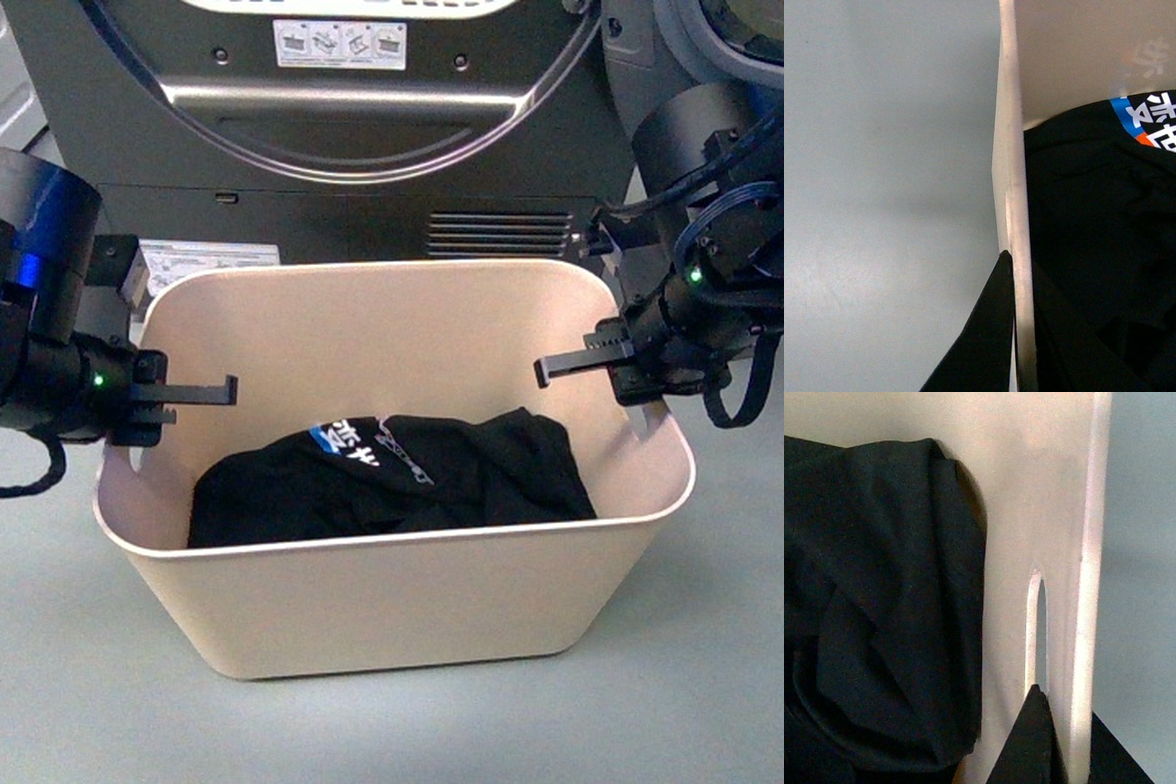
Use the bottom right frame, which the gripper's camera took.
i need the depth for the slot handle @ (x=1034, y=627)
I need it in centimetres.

12.5 centimetres

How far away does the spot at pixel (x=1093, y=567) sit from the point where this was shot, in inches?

2.7 inches

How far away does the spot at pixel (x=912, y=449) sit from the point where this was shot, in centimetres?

21.9 centimetres

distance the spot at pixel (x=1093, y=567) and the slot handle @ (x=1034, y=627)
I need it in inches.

2.3 inches

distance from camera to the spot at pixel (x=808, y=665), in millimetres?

231 millimetres

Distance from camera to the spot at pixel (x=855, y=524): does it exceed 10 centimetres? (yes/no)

Yes

